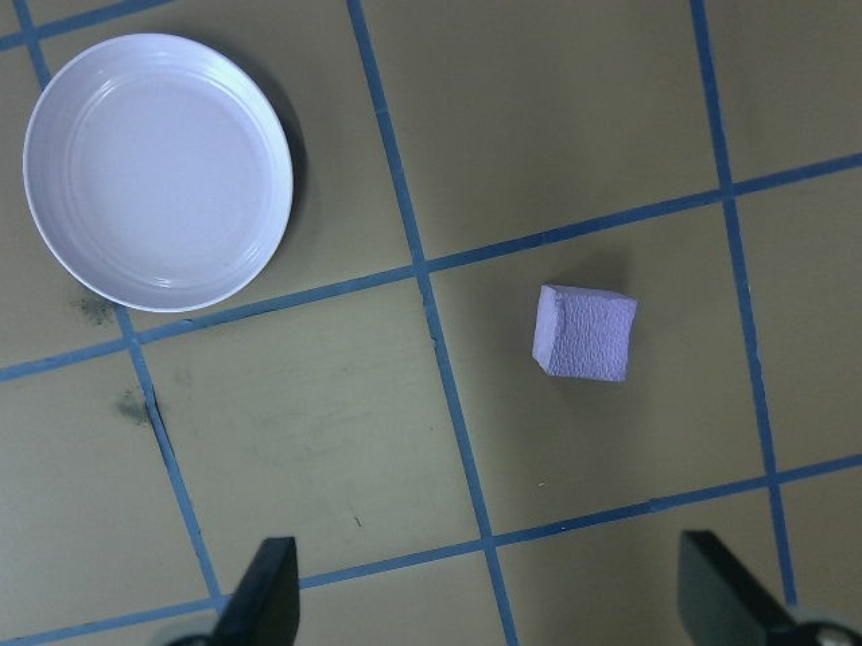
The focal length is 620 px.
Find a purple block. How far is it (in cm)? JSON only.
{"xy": [582, 323], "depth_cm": 43.0}
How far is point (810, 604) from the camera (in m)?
0.532
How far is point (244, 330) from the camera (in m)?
0.498
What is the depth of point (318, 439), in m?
0.513
